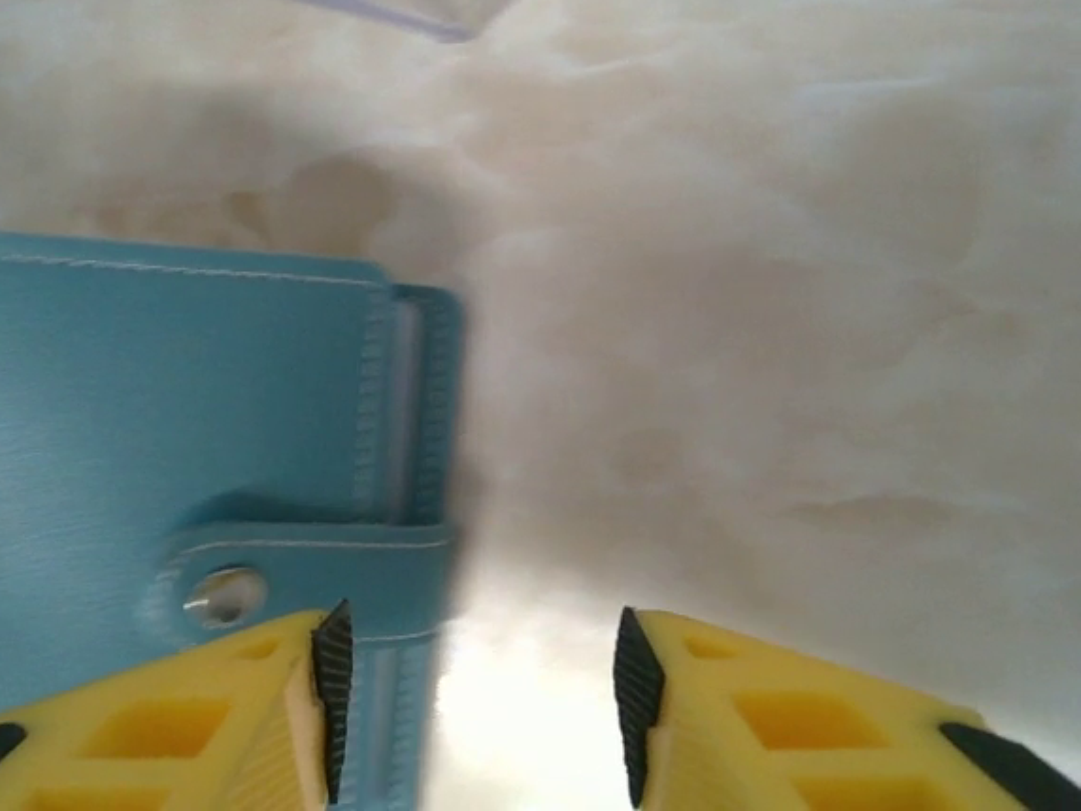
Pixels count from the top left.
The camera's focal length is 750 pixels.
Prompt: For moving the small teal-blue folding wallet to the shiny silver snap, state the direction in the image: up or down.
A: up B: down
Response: B

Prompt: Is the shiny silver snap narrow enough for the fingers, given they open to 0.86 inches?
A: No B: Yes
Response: B

